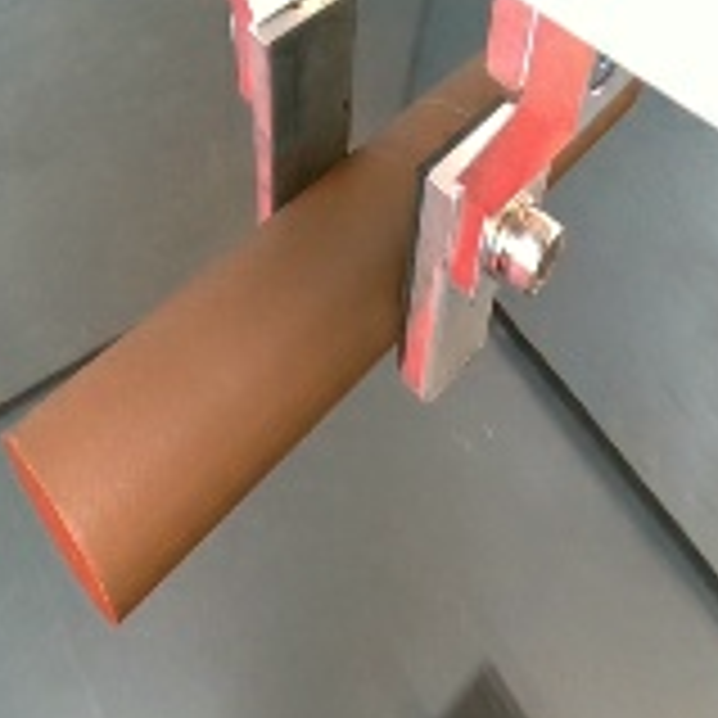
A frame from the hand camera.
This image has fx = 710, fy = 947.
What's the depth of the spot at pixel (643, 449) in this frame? 34.4 cm
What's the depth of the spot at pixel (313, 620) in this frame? 30.3 cm
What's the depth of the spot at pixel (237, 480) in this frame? 11.9 cm
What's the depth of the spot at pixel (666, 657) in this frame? 31.2 cm
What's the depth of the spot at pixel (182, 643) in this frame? 29.2 cm
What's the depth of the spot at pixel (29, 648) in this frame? 28.3 cm
